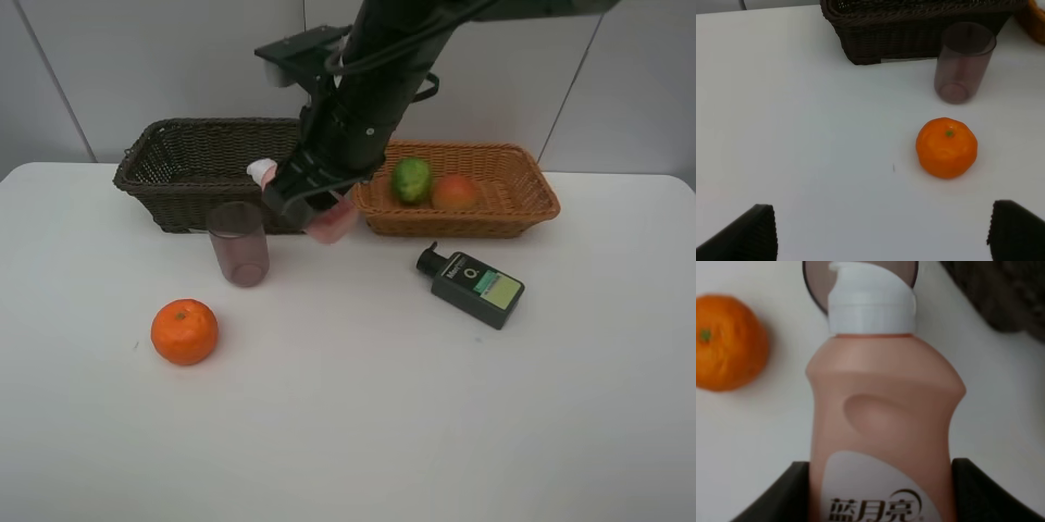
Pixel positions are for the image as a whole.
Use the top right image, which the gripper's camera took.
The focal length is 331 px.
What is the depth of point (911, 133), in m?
0.468
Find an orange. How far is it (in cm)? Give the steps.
Location: (947, 147)
Edges: (923, 126), (967, 169)
Size in the image = √((967 − 923)² + (169 − 126)²) = 62 px
True size ≈ 7.5 cm
Distance from the camera = focal length × true size ÷ size in the image = 331 × 7.5 ÷ 62 = 40.0 cm
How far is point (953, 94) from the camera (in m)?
0.483
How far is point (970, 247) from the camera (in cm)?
37.4
